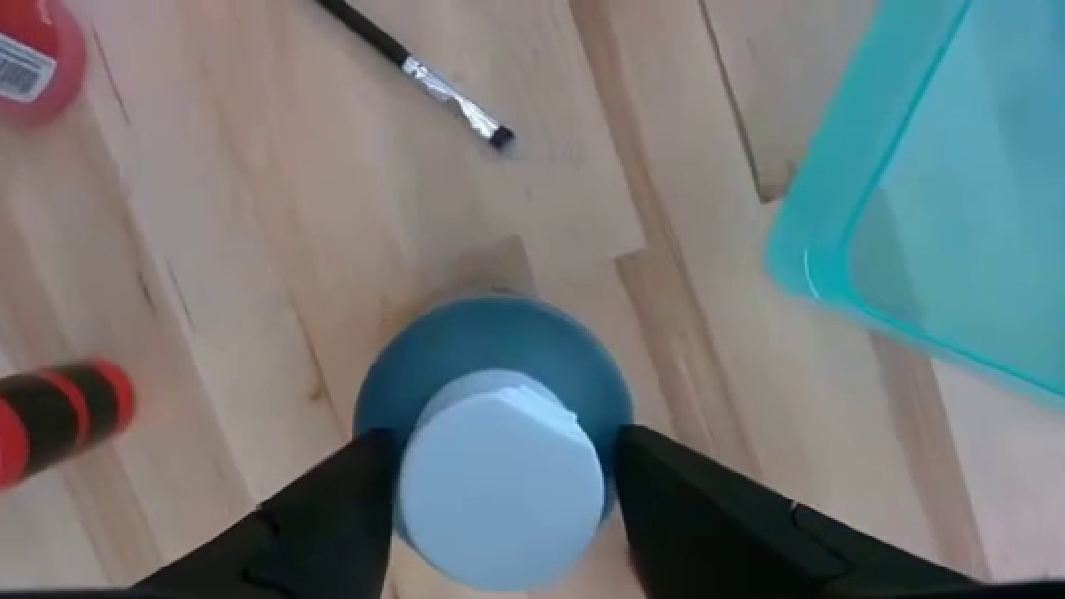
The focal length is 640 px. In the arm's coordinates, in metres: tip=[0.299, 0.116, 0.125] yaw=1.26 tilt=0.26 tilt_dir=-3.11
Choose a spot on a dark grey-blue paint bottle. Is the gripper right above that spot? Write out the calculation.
Dark grey-blue paint bottle: at (493, 464)
Where the gripper would land: (520, 461)
Offset right in the image ≈ -0.004 m
Offset up in the image ≈ 0.006 m
Image right, in the arm's axes = (cos(yaw), sin(yaw)) = (cos(1.26), sin(1.26)) = (0.306, 0.952)
Image up, in the arm's axes = (-sin(yaw), cos(yaw)) = (-0.952, 0.306)
Move = offset right × image right + offset up × image up = -0.004 × (0.306, 0.952) + 0.006 × (-0.952, 0.306) = (-0.007, -0.002) m
Goal = tip + move = (0.299, 0.116) + (-0.007, -0.002) = (0.292, 0.114) m
Distance to move = √((-0.007)² + (-0.002)²) = 0.007 m
Lined up (within 0.02 m)? 0.007 < 0.02, so yes
